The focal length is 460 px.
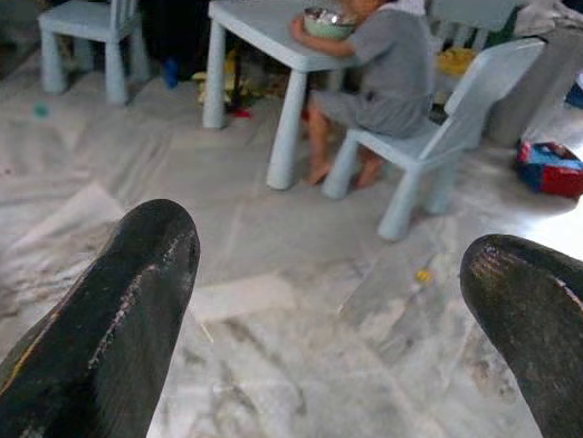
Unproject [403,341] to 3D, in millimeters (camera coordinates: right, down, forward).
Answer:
(279, 306, 1120)

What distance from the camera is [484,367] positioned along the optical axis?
1108mm

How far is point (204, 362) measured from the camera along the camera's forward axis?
0.984 meters

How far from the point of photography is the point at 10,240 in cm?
113.4

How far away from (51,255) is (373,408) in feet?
2.753

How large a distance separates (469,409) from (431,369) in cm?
11.6

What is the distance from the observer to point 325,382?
998 millimetres

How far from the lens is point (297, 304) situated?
1.142 metres

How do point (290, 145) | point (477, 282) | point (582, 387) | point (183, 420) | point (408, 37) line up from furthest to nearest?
point (290, 145)
point (408, 37)
point (183, 420)
point (477, 282)
point (582, 387)

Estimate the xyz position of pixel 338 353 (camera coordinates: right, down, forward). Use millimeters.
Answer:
(111, 317, 1061)

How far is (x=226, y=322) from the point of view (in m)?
1.068

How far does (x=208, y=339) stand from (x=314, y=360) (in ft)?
0.802

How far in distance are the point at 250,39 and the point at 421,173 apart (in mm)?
645

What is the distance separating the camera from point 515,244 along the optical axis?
90 millimetres

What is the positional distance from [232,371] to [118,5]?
1.267 meters

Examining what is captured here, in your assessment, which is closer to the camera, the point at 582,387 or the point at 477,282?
the point at 582,387

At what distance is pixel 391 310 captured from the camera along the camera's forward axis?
1186 millimetres

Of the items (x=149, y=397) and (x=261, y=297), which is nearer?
(x=149, y=397)

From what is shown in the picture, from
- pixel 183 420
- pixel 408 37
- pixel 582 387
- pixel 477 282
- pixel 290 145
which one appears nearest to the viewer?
pixel 582 387

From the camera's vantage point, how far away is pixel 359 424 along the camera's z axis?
3.092 ft

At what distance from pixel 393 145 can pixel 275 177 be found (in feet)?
1.251

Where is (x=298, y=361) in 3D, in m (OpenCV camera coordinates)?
(0.017, 0.323, 1.027)

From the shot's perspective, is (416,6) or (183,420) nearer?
(183,420)
